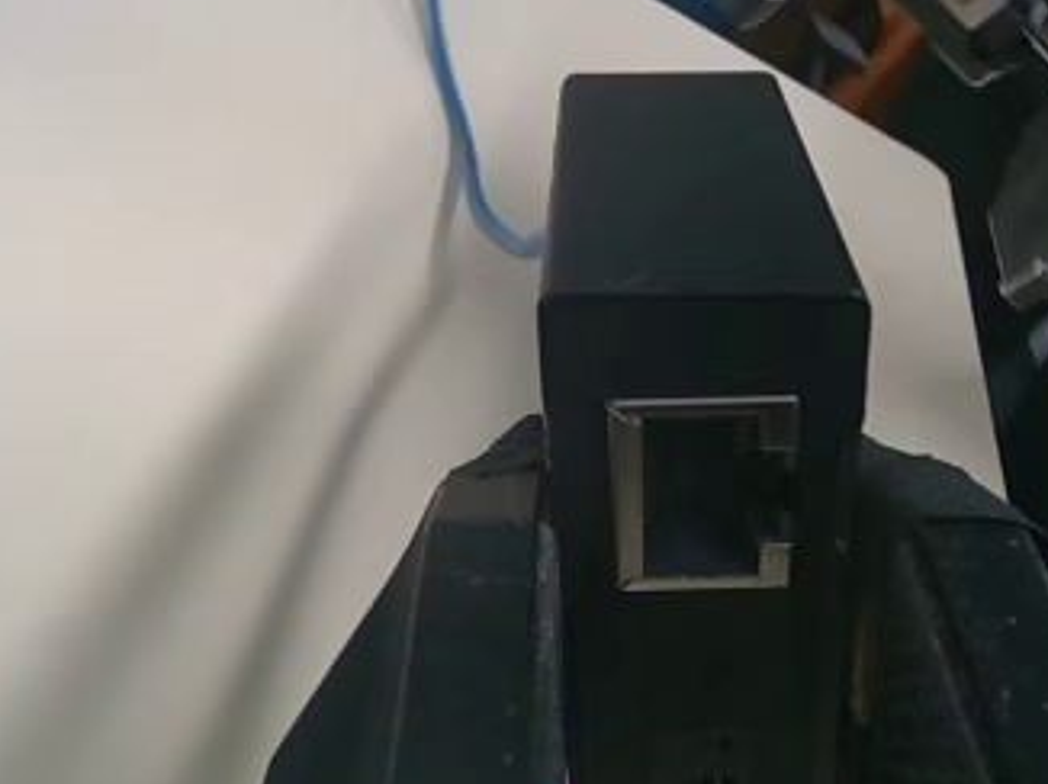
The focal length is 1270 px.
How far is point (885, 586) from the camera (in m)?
0.076
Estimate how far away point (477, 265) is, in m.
0.341
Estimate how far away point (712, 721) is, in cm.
8.5
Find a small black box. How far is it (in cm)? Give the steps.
Location: (702, 322)
Endpoints: (551, 512), (847, 512)
Span in the image = 847 - 551 = 296 px
Real span ~ 1.9 cm
Distance = focal length * real span / span in the image = 1270 * 1.9 / 296 = 8.2 cm
